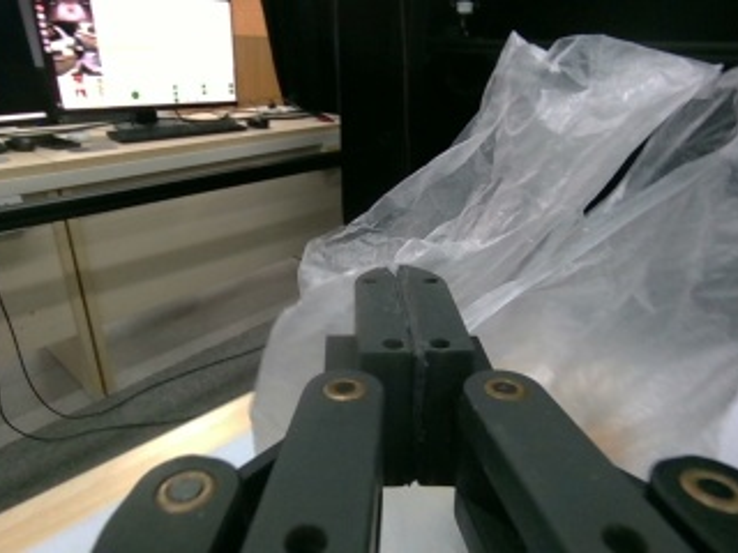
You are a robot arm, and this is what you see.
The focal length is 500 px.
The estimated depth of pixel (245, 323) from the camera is 2.06 meters.
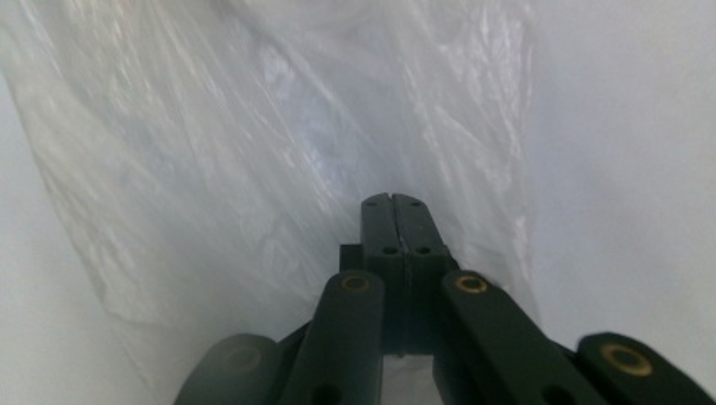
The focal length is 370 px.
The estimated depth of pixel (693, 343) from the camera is 0.13 meters.
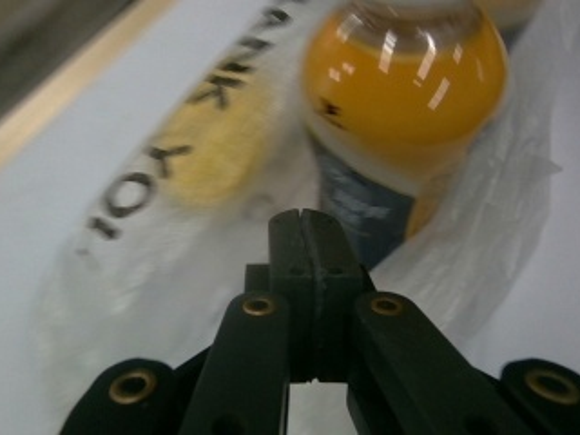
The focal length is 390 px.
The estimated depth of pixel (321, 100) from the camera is 0.12 meters.
